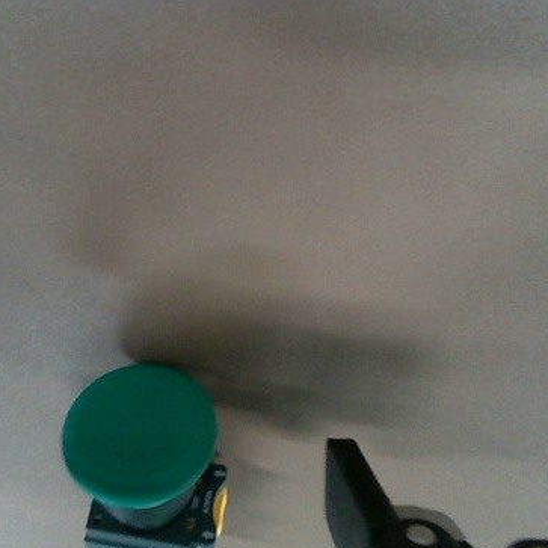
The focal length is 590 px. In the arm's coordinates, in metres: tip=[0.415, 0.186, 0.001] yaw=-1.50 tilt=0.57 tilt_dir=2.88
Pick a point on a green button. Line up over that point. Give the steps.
Green button: pixel (141, 427)
Spot straight below the gripper: (158, 455)
Gap right in the image ≈ 0.000 m
Gap up in the image ≈ 0.024 m
Image right, in the arm's axes = (cos(yaw), sin(yaw)) = (cos(-1.50), sin(-1.50)) = (0.071, -0.997)
Image up, in the arm's axes = (-sin(yaw), cos(yaw)) = (0.997, 0.071)
Move = gap right · image right + gap up · image up = 0.000 · (0.071, -0.997) + 0.024 · (0.997, 0.071) = (0.024, 0.002) m
Goal = tip + move = (0.415, 0.186) + (0.024, 0.002) = (0.439, 0.188) m
Length of the move = √(0.024² + 0.002²) = 0.024 m
Lined up before moving (within 0.02 m)? 0.024 ≥ 0.02, so no
